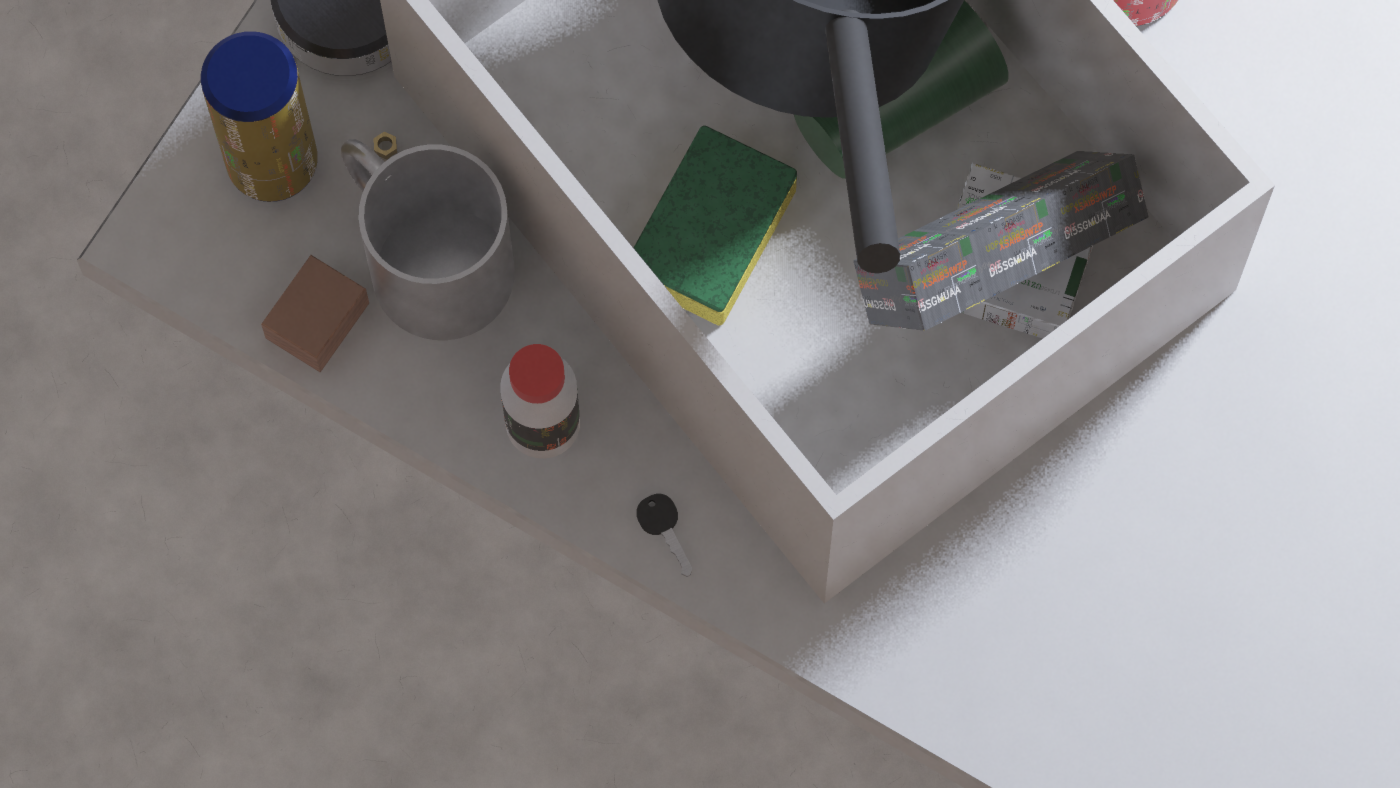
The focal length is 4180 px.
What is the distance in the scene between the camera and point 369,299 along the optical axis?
2382 millimetres

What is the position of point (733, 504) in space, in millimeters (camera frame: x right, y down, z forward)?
(19, 62, 2345)

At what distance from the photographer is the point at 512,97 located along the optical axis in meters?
2.42

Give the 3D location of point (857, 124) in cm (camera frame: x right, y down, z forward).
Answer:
(8.1, -13.8, 214.4)

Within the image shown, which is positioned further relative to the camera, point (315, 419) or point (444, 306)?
point (315, 419)

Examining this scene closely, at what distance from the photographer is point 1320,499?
2.35 metres

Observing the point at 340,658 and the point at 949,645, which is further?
the point at 340,658

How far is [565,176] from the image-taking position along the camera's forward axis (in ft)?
7.29

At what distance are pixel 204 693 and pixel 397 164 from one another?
0.89m

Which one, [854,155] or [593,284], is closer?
[854,155]

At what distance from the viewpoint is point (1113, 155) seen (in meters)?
2.33

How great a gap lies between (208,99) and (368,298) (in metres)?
0.17

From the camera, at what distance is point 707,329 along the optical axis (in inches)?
93.45

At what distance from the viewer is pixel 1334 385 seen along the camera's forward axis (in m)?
2.37

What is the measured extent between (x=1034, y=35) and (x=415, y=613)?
3.036 feet

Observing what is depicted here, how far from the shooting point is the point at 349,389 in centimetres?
236.6

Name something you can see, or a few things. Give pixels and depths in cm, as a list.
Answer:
- mug (433, 237): 238.9 cm
- key (663, 525): 233.8 cm

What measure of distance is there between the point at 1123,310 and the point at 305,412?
1.08m
